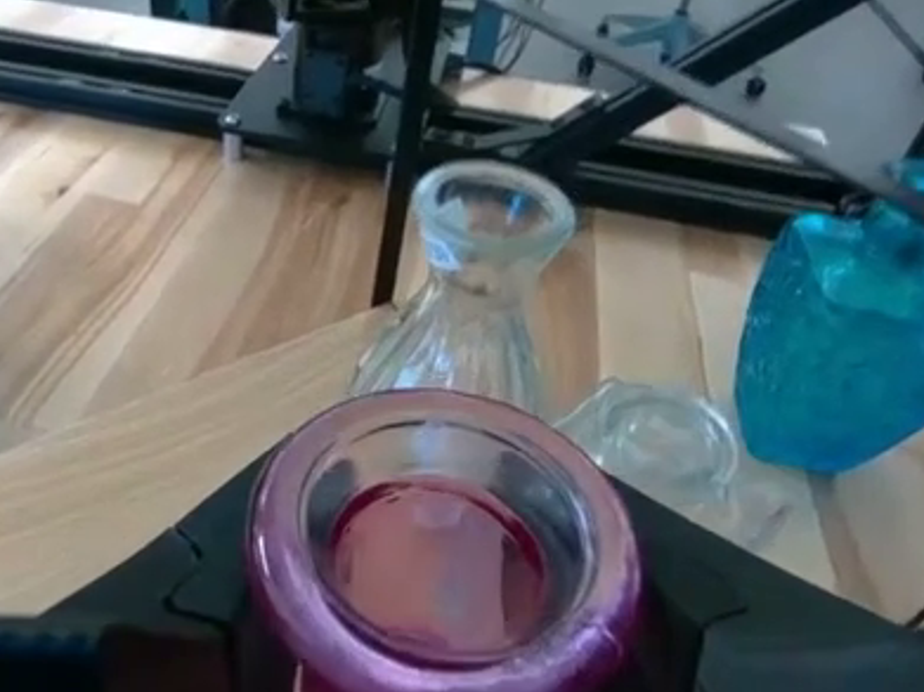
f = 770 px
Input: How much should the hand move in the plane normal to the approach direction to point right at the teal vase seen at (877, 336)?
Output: To center the teal vase seen at (877, 336) on the tool axis, the gripper moves 18.1 centimeters right and 4.0 centimeters down.
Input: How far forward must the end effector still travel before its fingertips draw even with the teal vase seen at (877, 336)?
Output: The teal vase seen at (877, 336) is 16.5 centimeters ahead.
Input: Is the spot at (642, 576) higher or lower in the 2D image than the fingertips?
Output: The spot at (642, 576) is lower in the 2D image.
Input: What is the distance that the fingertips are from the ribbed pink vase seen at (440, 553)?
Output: Estimated at 3.8 centimeters.
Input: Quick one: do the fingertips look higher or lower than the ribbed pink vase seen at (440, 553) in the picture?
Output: In the picture, the fingertips appear higher than the ribbed pink vase seen at (440, 553).
